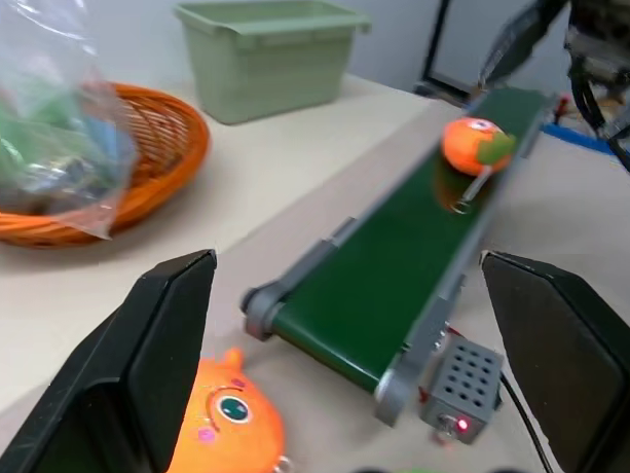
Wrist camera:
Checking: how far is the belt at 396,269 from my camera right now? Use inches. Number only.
11.9
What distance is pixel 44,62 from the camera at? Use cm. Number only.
31.9
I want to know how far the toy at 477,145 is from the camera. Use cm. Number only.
39.0
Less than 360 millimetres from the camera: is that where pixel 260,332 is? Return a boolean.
True
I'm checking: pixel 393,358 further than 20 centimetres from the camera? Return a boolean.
True
